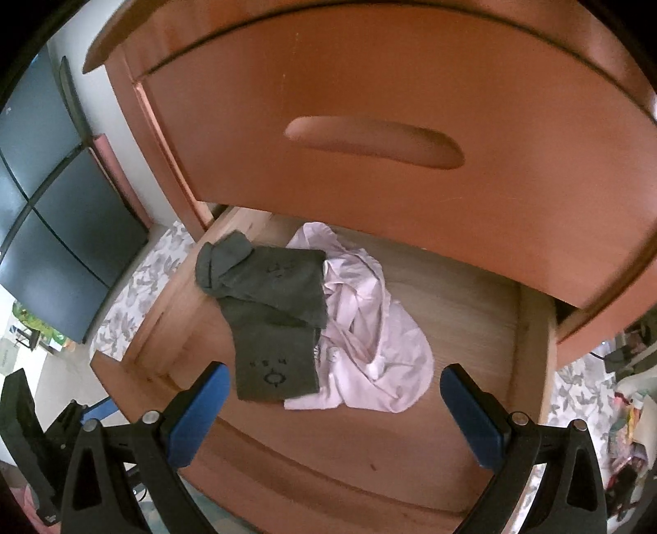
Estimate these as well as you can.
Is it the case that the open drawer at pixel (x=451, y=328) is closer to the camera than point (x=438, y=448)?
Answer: no
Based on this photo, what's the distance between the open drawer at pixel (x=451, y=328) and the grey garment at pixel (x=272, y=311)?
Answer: 18.2 centimetres
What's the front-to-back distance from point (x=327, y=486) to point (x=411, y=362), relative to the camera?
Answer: 5.5 centimetres
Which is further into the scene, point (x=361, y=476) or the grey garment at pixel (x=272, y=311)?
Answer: the grey garment at pixel (x=272, y=311)
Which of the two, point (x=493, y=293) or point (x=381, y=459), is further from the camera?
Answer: point (x=493, y=293)
